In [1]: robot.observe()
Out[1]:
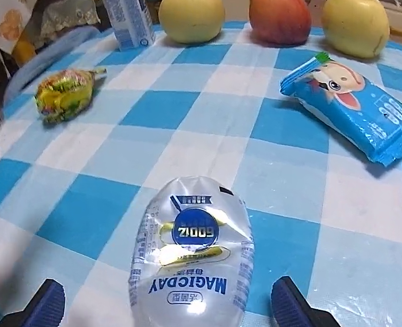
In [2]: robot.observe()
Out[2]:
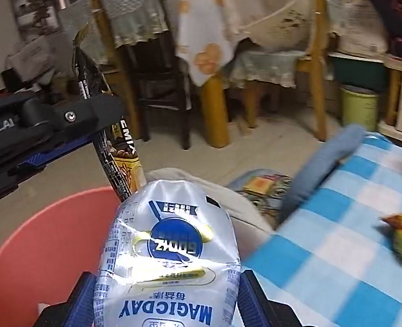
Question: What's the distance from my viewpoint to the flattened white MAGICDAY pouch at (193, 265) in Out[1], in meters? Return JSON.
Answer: {"answer_m": 0.123}

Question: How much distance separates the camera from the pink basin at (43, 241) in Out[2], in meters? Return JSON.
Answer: {"answer_m": 0.318}

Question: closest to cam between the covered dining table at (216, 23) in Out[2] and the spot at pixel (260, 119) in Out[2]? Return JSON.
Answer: {"answer": "covered dining table at (216, 23) in Out[2]"}

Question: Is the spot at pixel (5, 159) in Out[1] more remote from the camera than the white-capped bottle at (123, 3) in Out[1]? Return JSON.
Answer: {"answer": false}

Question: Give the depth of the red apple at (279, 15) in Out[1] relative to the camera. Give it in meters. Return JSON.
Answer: {"answer_m": 0.286}

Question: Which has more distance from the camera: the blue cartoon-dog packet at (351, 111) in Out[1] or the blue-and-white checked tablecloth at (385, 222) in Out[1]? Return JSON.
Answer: {"answer": "blue cartoon-dog packet"}

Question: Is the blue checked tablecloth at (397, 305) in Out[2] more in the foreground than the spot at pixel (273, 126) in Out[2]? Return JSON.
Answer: {"answer": true}

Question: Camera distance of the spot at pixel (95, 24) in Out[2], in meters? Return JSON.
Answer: {"answer_m": 1.377}

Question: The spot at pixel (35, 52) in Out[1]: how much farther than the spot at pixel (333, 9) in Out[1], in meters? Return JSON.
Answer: {"answer_m": 0.940}

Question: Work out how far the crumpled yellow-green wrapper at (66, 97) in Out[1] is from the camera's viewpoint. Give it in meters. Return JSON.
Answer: {"answer_m": 0.247}

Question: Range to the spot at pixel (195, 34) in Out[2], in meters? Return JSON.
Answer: {"answer_m": 1.196}

